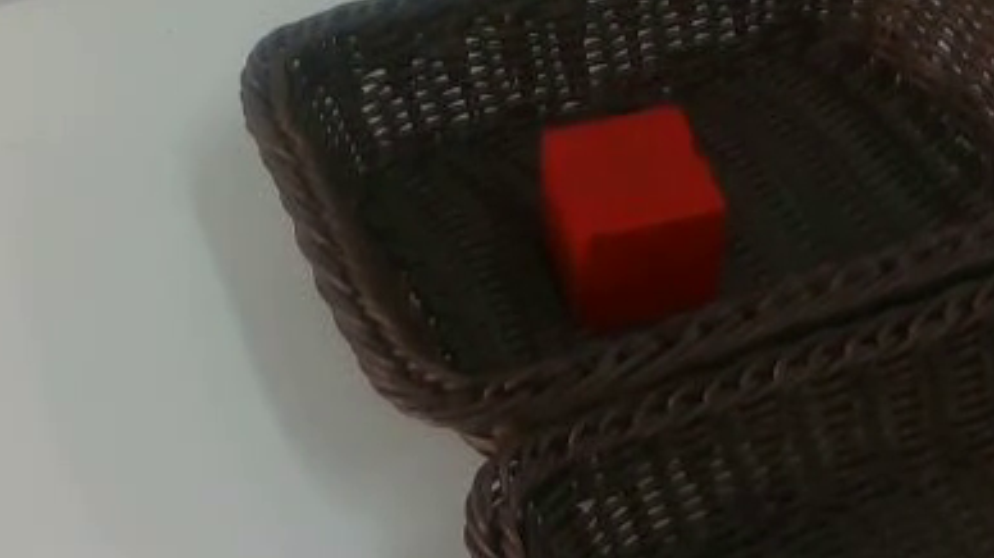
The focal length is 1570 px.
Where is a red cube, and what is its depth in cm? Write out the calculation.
Location: (634, 208)
Opposite edges: (549, 234), (723, 202)
Size in the image = √((723 - 549)² + (234 - 202)²) = 177 px
Physical size ≈ 5.9 cm
Distance from the camera = focal length · physical size / size in the image = 1570 · 5.9 / 177 = 52.3 cm
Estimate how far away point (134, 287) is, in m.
0.577
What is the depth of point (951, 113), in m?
0.603
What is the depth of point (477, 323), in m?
0.543
